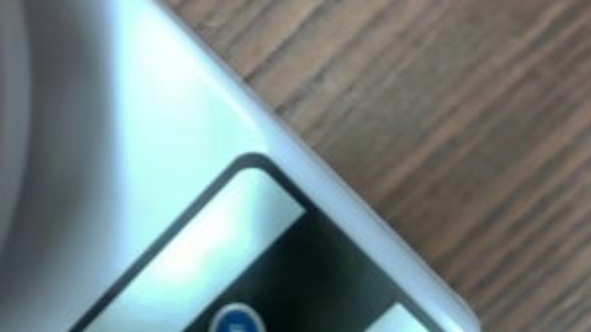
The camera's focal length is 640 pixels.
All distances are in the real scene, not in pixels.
<question>I want to know how far point (236, 331) is from point (532, 222). Tell me briefly.</question>
<answer>The distance is about 6.3 centimetres.</answer>
<question>How far away from the viewer does point (85, 107) sit? Tell me briefly.</question>
<answer>11.9 centimetres, roughly.</answer>
<question>How far is it from point (493, 129) over to point (103, 50)? Tell me briefly.</question>
<answer>I get 7.8 centimetres.</answer>
<question>how far is it point (99, 111) to point (85, 107)
Tell me briefly.</question>
<answer>It comes to 0.3 centimetres.</answer>
<question>Camera distance of point (99, 111)? Tell me briefly.</question>
<answer>Maybe 11.9 centimetres.</answer>
<question>Find the depth of point (532, 222). Tell me briefly.</question>
<answer>13.4 centimetres or so.</answer>
<question>For this image, determine the depth of point (103, 50). Tell me briefly.</question>
<answer>Point (103, 50) sits about 11.9 centimetres away.</answer>
<question>Quick sanity check: point (493, 129) more than 20 centimetres out from the camera?</question>
<answer>no</answer>
